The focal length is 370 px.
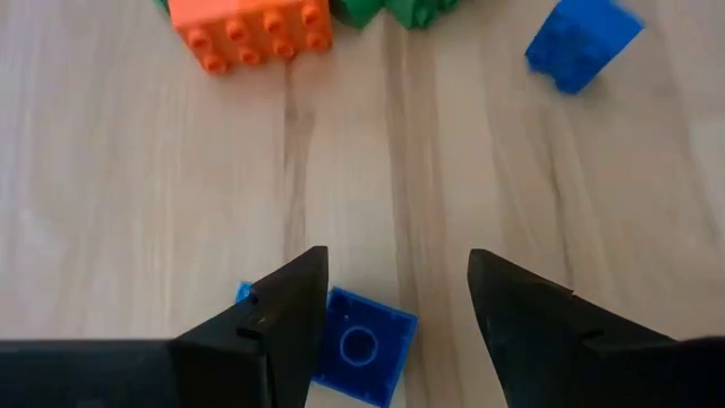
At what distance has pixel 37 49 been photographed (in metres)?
0.179

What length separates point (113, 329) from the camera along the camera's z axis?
0.147 meters

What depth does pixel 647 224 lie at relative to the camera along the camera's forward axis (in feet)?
0.518

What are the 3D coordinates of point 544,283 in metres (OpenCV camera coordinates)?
(0.040, 0.017, 0.081)

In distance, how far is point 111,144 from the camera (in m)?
0.167

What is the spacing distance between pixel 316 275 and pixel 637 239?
14.5cm

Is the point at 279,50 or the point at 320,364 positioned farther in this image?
the point at 279,50

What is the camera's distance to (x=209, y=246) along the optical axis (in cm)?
15.5

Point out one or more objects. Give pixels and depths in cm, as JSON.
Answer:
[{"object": "counter", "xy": [137, 193], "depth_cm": 16.1}, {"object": "blue block", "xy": [363, 362], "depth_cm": 12.1}]

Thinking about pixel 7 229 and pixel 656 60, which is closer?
pixel 7 229

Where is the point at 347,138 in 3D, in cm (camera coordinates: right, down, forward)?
(-0.8, -3.1, 16.7)

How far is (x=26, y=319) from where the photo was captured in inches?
5.83

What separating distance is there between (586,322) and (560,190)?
4.44 inches

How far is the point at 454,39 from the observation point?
0.180m

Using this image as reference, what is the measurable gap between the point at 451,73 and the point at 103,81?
167 mm

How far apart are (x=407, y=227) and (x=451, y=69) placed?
0.081m

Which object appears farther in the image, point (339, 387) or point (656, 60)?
point (656, 60)

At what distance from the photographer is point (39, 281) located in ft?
0.498
